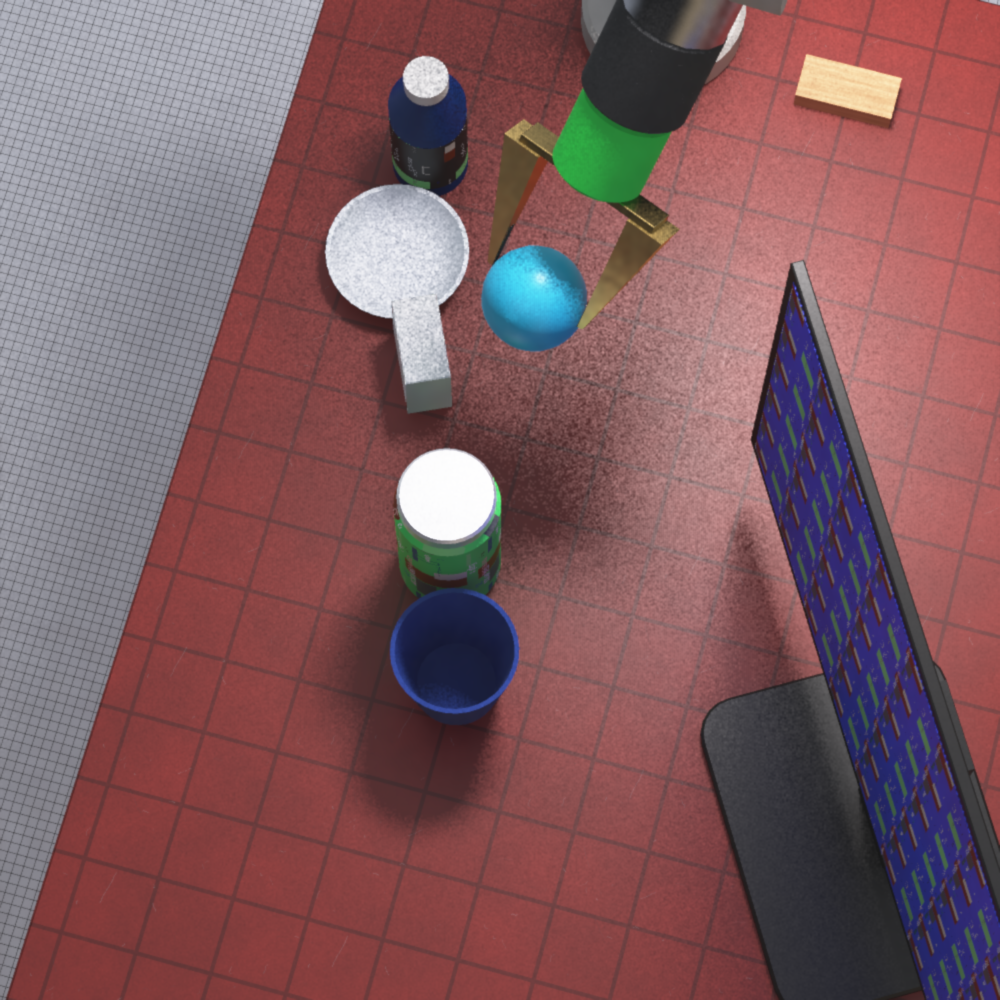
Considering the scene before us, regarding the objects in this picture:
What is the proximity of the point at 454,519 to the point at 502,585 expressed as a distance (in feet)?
0.508

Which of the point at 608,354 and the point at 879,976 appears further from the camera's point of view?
the point at 608,354

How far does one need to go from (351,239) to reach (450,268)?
0.073 m

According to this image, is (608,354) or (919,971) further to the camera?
(608,354)

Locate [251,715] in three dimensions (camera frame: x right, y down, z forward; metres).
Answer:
(-0.166, 0.144, 2.215)

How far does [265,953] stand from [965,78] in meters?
0.790

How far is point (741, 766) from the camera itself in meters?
2.194

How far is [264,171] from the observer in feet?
10.506

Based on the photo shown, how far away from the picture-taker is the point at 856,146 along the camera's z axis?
7.665ft

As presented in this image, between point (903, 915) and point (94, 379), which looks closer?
point (903, 915)

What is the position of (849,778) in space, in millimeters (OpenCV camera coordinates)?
(231, 184, 2191)

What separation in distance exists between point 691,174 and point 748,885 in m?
0.508

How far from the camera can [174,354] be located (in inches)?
123.88

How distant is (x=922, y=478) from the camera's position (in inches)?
89.11

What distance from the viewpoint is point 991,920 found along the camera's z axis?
1.799 metres

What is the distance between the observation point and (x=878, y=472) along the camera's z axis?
226.5 centimetres

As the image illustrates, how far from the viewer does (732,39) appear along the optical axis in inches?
91.52

